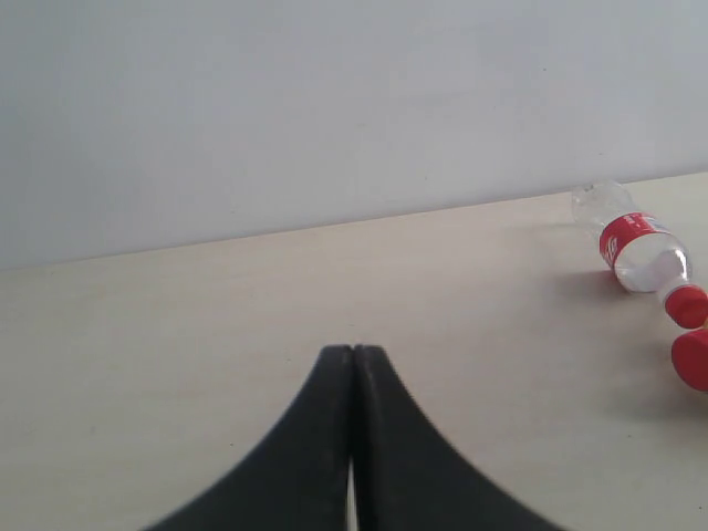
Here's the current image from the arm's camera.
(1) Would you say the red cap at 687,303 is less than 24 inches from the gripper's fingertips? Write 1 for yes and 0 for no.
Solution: 1
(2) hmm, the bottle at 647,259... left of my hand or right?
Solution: Right
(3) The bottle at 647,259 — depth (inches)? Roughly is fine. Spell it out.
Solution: Nineteen inches
